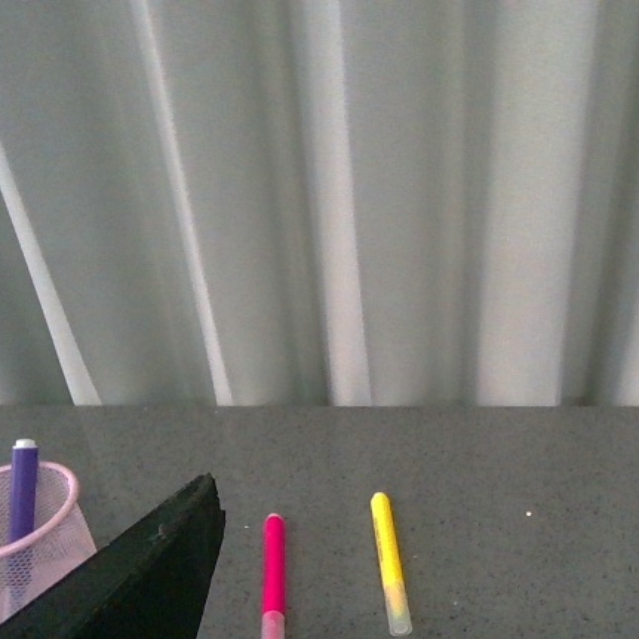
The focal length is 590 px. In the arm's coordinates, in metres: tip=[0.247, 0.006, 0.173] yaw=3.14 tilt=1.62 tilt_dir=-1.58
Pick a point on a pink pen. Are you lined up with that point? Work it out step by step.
Pink pen: pixel (273, 593)
Going straight down, the gripper lands: below the picture
Error right in the picture ≈ -0.108 m
Error up in the picture ≈ 0.222 m
Picture right, in the arm's axes = (cos(yaw), sin(yaw)) = (cos(3.14), sin(3.14)) = (-1.000, 0.002)
Picture up, in the arm's axes = (-sin(yaw), cos(yaw)) = (-0.002, -1.000)
Move = error right × picture right + error up × picture up = -0.108 × (-1.000, 0.002) + 0.222 × (-0.002, -1.000) = (0.108, -0.222) m
Target = tip + move = (0.247, 0.006) + (0.108, -0.222) = (0.355, -0.216) m
Distance to move = √(0.108² + (-0.222)²) = 0.247 m
Lined up (within 0.02 m)? 0.247 ≥ 0.02, so no
